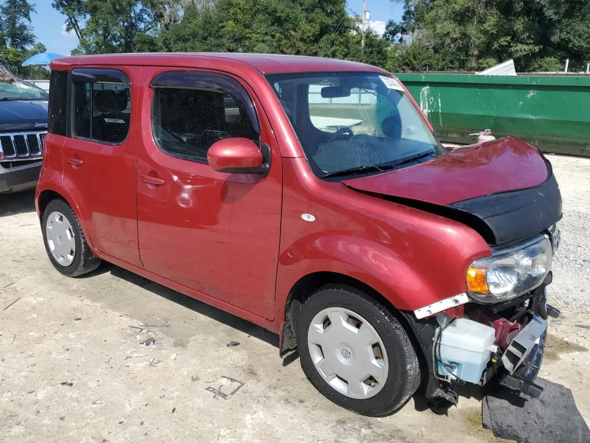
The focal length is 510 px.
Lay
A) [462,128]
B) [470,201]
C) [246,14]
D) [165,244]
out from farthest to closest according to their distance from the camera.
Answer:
[246,14]
[462,128]
[165,244]
[470,201]

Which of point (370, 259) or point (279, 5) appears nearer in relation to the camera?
point (370, 259)

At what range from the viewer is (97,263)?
15.3ft

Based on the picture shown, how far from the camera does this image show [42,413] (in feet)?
9.58

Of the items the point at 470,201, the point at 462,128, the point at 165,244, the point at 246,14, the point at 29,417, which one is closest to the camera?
the point at 470,201

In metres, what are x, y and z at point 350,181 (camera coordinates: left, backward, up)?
(-0.29, -2.72, 0.21)

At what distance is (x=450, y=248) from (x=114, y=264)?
10.6 feet

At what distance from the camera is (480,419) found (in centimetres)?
290

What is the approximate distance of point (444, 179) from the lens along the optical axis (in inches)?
106

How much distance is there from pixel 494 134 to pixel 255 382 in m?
10.5

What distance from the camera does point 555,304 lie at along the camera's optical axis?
13.8 feet

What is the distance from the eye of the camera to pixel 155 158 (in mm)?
3500

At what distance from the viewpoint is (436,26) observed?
34.6 meters

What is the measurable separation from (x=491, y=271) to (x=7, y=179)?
6.03 metres

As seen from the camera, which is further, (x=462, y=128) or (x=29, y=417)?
(x=462, y=128)

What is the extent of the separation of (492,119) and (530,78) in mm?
1208

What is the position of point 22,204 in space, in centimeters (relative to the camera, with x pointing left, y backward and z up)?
(400, -748, 25)

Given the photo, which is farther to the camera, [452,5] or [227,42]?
[227,42]

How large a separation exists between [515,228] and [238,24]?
4324 centimetres

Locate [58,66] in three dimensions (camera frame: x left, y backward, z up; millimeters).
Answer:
(1989, -4270, 1302)

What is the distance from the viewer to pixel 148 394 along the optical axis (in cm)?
309

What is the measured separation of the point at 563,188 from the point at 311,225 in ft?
22.1

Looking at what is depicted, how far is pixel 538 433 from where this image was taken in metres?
2.75
